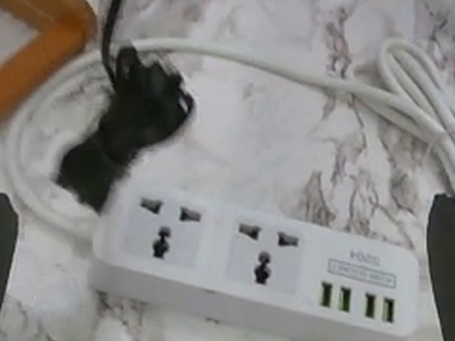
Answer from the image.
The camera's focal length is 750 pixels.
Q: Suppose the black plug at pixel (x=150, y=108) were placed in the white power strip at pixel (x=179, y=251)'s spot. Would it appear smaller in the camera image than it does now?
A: yes
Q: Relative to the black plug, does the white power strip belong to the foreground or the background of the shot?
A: the background
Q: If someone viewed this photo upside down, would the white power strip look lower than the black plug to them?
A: no
